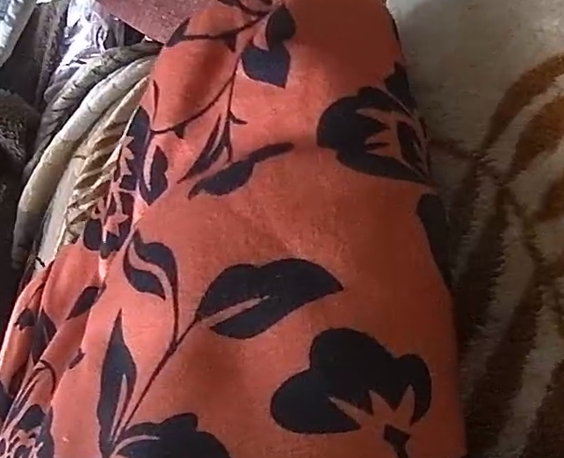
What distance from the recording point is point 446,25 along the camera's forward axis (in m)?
0.171

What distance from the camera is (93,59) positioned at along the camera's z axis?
498mm

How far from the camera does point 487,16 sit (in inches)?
6.20

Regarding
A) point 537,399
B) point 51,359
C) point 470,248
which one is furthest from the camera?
point 51,359

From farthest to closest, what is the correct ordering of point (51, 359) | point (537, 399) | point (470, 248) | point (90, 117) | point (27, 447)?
1. point (90, 117)
2. point (51, 359)
3. point (27, 447)
4. point (470, 248)
5. point (537, 399)

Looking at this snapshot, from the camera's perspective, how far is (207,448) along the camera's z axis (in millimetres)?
98

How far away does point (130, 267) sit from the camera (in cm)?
14.9

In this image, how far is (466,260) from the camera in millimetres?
133

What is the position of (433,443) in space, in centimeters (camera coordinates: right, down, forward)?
(2.8, 3.8, 9.0)

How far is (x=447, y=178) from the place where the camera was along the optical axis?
5.81 inches

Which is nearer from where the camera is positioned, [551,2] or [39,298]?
[551,2]

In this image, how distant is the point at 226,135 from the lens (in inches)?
5.82

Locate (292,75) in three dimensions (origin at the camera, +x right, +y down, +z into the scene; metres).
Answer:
(0.003, -0.042, 0.141)

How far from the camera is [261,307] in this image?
0.112 metres

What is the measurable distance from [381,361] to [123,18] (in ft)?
1.484

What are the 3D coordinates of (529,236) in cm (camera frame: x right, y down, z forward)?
(5.9, 0.0, 12.0)

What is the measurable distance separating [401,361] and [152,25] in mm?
430

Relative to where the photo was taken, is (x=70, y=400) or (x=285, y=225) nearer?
(x=285, y=225)

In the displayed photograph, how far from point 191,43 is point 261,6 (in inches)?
1.01

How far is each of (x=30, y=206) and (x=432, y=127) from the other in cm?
44.6

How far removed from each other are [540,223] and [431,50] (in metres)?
0.081

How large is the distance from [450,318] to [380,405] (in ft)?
0.089
